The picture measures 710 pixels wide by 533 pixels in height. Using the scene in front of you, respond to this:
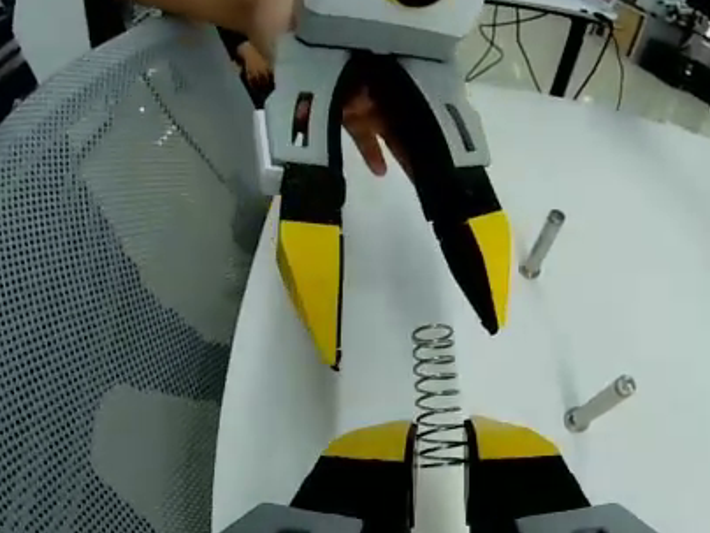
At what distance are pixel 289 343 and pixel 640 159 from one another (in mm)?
476

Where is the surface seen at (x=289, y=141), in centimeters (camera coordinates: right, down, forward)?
(-2.5, -4.4, 12.6)

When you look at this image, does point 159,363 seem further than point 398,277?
No

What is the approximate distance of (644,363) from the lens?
197 millimetres

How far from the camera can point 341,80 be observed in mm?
141

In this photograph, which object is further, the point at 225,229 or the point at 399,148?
the point at 225,229

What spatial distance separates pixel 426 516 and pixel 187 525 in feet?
0.486

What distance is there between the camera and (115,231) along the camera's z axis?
0.187 m

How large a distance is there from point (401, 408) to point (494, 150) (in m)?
0.287

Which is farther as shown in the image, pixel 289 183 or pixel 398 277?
pixel 398 277

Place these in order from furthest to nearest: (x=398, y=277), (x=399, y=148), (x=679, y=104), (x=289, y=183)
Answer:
(x=679, y=104) > (x=398, y=277) > (x=399, y=148) > (x=289, y=183)

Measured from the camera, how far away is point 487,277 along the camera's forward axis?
13.0cm

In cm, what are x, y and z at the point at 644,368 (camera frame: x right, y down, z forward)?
(19.7, 7.5, 19.5)

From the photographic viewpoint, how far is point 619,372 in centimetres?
19.6

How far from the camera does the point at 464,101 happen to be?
0.148 m

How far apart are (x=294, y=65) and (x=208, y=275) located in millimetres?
167

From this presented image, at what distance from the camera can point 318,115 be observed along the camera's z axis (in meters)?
0.131

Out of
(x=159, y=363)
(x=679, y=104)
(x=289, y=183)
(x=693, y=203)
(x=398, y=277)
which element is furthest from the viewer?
(x=679, y=104)

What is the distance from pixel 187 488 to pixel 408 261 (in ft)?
0.721

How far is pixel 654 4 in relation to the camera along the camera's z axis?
2428 mm

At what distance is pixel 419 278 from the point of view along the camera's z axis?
0.830 feet

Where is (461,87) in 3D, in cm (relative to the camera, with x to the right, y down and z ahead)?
(4.5, -8.2, 15.0)

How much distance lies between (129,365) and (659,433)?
0.332 m
